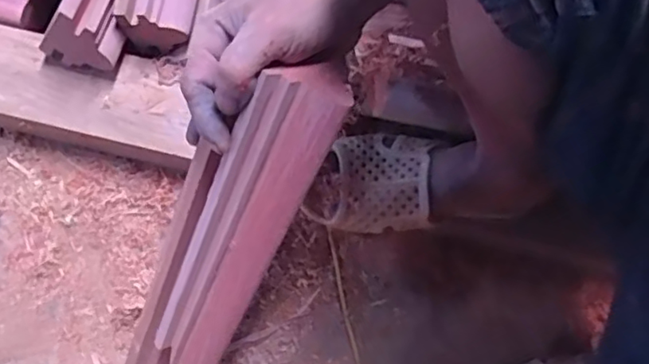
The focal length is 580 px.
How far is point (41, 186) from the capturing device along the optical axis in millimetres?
621

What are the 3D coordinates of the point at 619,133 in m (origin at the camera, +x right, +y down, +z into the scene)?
(0.171, -0.027, 0.383)

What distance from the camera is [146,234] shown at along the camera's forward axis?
24.73 inches

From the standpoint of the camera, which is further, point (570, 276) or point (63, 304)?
point (570, 276)

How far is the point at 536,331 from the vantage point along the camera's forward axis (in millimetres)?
683

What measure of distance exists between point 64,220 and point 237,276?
0.295 m

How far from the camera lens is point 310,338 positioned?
2.065 feet

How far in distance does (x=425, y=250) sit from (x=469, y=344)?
11.2 centimetres

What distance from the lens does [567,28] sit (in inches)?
11.95

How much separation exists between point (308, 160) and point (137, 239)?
334mm

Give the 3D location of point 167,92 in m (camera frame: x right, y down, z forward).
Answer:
(-0.169, -0.096, 0.616)

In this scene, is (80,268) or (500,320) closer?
(80,268)

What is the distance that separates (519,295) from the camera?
68.7cm

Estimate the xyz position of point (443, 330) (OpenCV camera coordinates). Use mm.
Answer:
(127, 164, 657)

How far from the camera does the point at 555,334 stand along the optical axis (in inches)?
27.12

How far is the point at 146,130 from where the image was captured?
1.981 feet

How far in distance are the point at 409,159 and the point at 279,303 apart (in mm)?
207

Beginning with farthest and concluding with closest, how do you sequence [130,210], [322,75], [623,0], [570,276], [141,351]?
1. [570,276]
2. [130,210]
3. [141,351]
4. [322,75]
5. [623,0]

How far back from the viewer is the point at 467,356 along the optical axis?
655mm

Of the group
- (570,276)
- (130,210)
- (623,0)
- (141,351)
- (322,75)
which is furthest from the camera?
(570,276)

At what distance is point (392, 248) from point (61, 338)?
37.7cm

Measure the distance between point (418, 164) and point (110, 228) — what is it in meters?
0.336

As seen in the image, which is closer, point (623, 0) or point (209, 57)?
point (623, 0)
